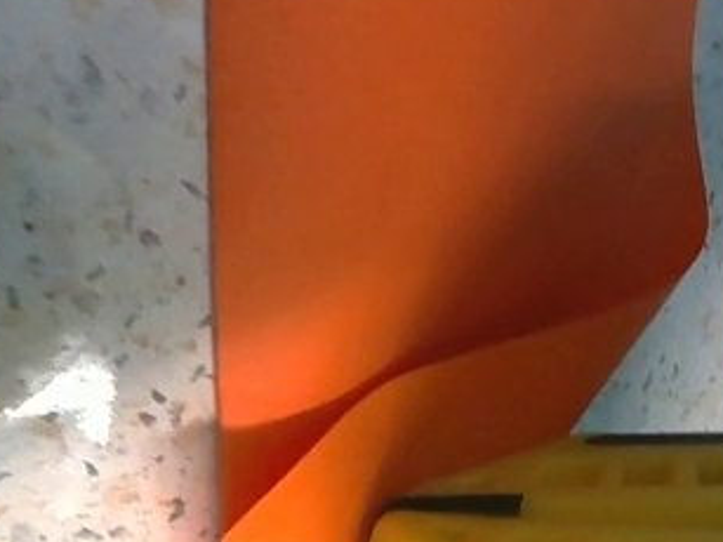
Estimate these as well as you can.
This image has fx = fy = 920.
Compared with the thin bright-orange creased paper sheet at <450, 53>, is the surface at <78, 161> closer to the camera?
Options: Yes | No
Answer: Yes
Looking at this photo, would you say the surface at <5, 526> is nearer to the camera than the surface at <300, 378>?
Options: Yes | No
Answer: Yes
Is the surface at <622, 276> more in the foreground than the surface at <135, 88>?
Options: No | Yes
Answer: No
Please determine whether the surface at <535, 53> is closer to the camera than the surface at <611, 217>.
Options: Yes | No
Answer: Yes
